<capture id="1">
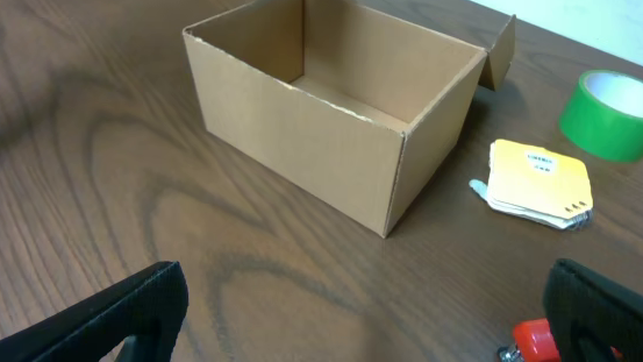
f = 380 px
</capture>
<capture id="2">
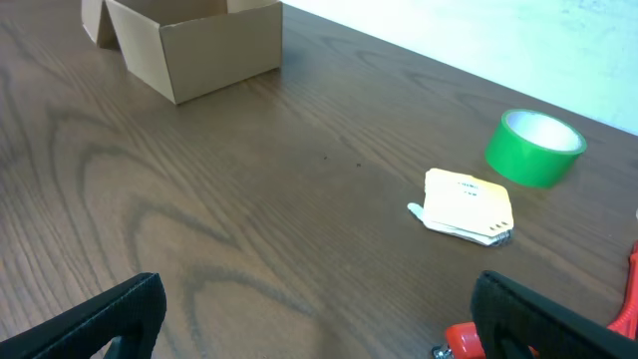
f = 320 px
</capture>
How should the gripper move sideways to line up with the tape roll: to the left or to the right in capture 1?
right
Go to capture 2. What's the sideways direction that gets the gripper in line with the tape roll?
right
